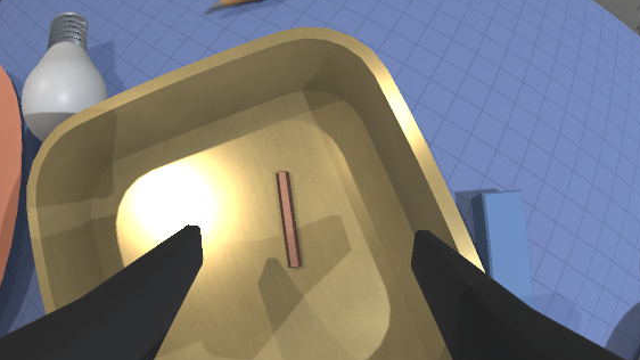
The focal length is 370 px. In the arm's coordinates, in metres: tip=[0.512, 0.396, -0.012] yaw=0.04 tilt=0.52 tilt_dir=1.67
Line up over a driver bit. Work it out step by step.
Driver bit: at (288, 219)
Going straight down, the gripper lands at: (310, 254)
Gap right in the picture ~ -0.010 m
Gap up in the picture ~ 0.014 m
Picture right, in the arm's axes = (cos(yaw), sin(yaw)) = (cos(0.04), sin(0.04)) = (0.999, 0.040)
Picture up, in the arm's axes = (-sin(yaw), cos(yaw)) = (-0.040, 0.999)
Move = gap right * picture right + gap up * picture up = -0.010 * (0.999, 0.040) + 0.014 * (-0.040, 0.999) = (-0.011, 0.014) m
Target = tip + move = (0.512, 0.396) + (-0.011, 0.014) = (0.501, 0.410) m
Length of the move = sqrt((-0.011)**2 + 0.014**2) = 0.018 m
Lined up before moving (within 0.02 m)? 0.018 < 0.02, so yes
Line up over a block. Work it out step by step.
Block: at (503, 240)
Going straight down, the gripper lands at: (310, 254)
Gap right in the picture ~ 0.089 m
Gap up in the picture ~ 0.002 m
Picture right, in the arm's axes = (cos(yaw), sin(yaw)) = (cos(0.04), sin(0.04)) = (0.999, 0.040)
Picture up, in the arm's axes = (-sin(yaw), cos(yaw)) = (-0.040, 0.999)
Move = gap right * picture right + gap up * picture up = 0.089 * (0.999, 0.040) + 0.002 * (-0.040, 0.999) = (0.089, 0.006) m
Target = tip + move = (0.512, 0.396) + (0.089, 0.006) = (0.601, 0.402) m
Length of the move = sqrt(0.089**2 + 0.006**2) = 0.089 m
Lined up before moving (within 0.02 m)? 0.089 >= 0.02, so no
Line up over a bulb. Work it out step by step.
Bulb: at (62, 78)
Going straight down, the gripper lands at: (310, 254)
Gap right in the picture ~ -0.122 m
Gap up in the picture ~ 0.070 m
Picture right, in the arm's axes = (cos(yaw), sin(yaw)) = (cos(0.04), sin(0.04)) = (0.999, 0.040)
Picture up, in the arm's axes = (-sin(yaw), cos(yaw)) = (-0.040, 0.999)
Move = gap right * picture right + gap up * picture up = -0.122 * (0.999, 0.040) + 0.070 * (-0.040, 0.999) = (-0.125, 0.065) m
Target = tip + move = (0.512, 0.396) + (-0.125, 0.065) = (0.387, 0.461) m
Length of the move = sqrt((-0.125)**2 + 0.065**2) = 0.141 m
Lined up before moving (within 0.02 m)? 0.141 >= 0.02, so no
